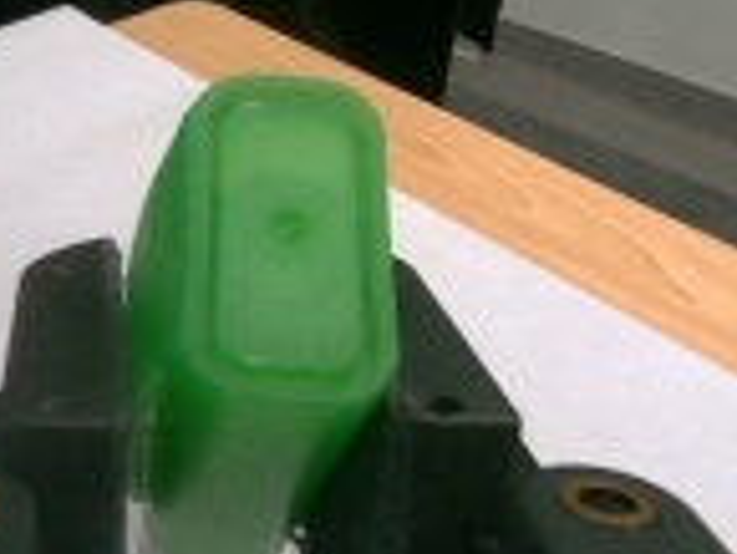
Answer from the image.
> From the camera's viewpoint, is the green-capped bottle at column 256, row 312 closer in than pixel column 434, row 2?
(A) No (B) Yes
(B) Yes
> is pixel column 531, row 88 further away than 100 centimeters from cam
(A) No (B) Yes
(B) Yes
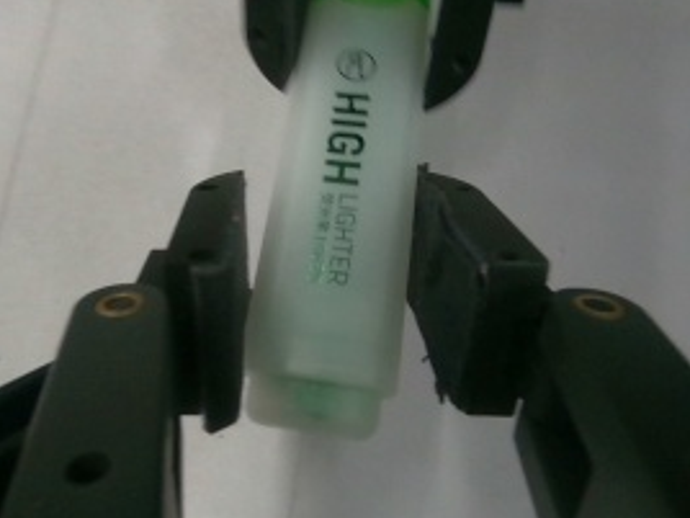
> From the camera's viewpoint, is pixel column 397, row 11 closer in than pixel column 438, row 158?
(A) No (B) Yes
(B) Yes
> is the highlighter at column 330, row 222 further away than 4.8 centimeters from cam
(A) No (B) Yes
(B) Yes
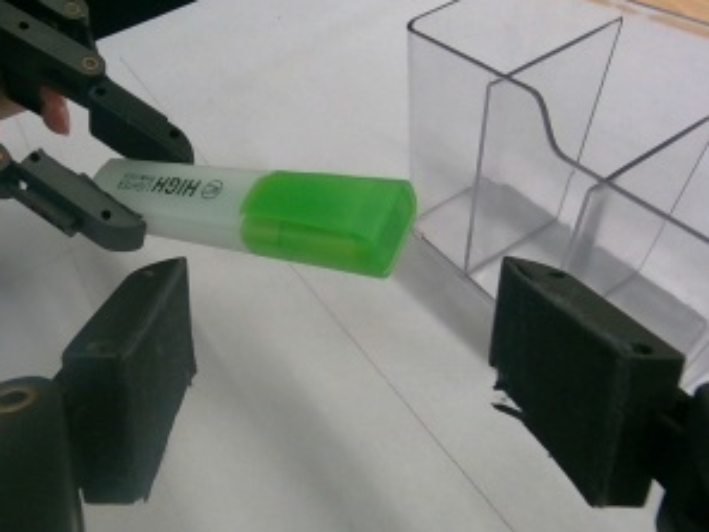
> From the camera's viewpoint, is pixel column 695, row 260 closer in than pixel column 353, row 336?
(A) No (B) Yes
(B) Yes
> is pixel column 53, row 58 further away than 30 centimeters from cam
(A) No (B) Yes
(A) No
